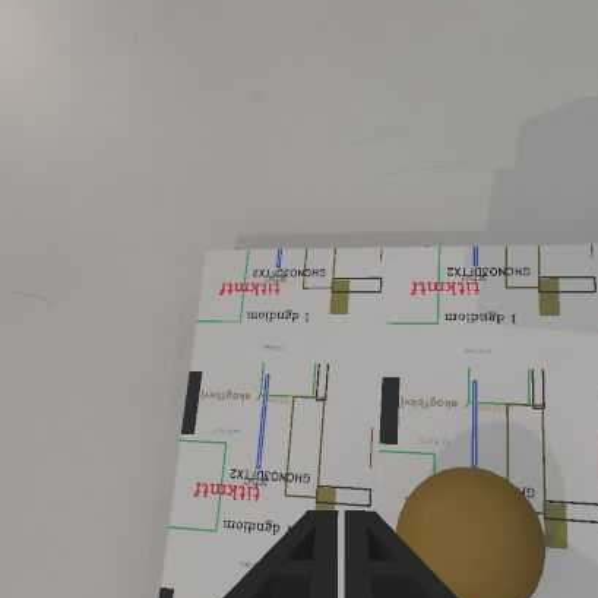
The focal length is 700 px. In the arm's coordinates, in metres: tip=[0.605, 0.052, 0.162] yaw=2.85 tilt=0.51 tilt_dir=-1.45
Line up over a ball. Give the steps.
Ball: pixel (477, 538)
Spot straight below the gripper: (414, 523)
Gap right in the image ≈ 0.017 m
Gap up in the image ≈ -0.003 m
Image right, in the arm's axes = (cos(yaw), sin(yaw)) = (cos(2.85), sin(2.85)) = (-0.958, 0.287)
Image up, in the arm's axes = (-sin(yaw), cos(yaw)) = (-0.287, -0.958)
Move = gap right * image right + gap up * image up = 0.017 * (-0.958, 0.287) + (-0.003) * (-0.287, -0.958) = (-0.015, 0.008) m
Target = tip + move = (0.605, 0.052) + (-0.015, 0.008) = (0.590, 0.060) m
Length of the move = sqrt((-0.015)^2 + 0.008^2) = 0.017 m
Lined up already (within 0.02 m)? 0.017 < 0.02, so yes
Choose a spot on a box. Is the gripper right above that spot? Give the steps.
Box: pixel (519, 386)
Spot straight below the gripper: (414, 523)
Gap right in the image ≈ 0.032 m
Gap up in the image ≈ 0.043 m
Image right, in the arm's axes = (cos(yaw), sin(yaw)) = (cos(2.85), sin(2.85)) = (-0.958, 0.287)
Image up, in the arm's axes = (-sin(yaw), cos(yaw)) = (-0.287, -0.958)
Move = gap right * image right + gap up * image up = 0.032 * (-0.958, 0.287) + 0.043 * (-0.287, -0.958) = (-0.043, -0.032) m
Target = tip + move = (0.605, 0.052) + (-0.043, -0.032) = (0.562, 0.020) m
Length of the move = sqrt((-0.043)^2 + (-0.032)^2) = 0.054 m
Lined up (within 0.02 m)? 0.054 >= 0.02, so no
